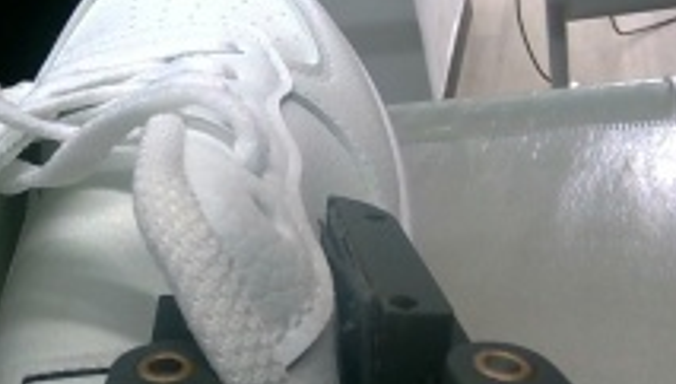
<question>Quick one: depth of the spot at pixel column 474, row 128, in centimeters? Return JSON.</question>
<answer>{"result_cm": 31.8}</answer>
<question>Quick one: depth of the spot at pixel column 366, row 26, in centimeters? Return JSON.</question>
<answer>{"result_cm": 169.4}</answer>
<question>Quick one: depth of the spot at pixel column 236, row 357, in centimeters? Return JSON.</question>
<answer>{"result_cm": 7.3}</answer>
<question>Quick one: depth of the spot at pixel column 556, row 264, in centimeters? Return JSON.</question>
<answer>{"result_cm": 24.6}</answer>
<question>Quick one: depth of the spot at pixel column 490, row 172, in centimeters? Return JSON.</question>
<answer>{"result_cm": 29.3}</answer>
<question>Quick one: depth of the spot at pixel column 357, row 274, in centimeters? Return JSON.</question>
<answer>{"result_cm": 8.5}</answer>
